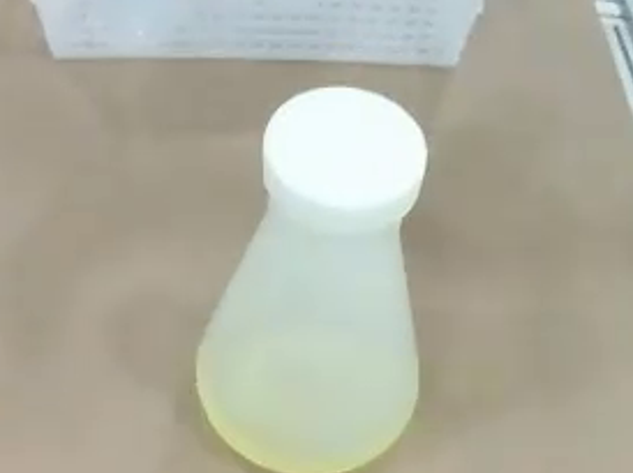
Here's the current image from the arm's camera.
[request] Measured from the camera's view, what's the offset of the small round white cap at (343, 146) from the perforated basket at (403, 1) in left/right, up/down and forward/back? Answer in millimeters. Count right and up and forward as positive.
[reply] -44, -128, -227
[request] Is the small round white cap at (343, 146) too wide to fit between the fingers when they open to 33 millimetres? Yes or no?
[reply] yes
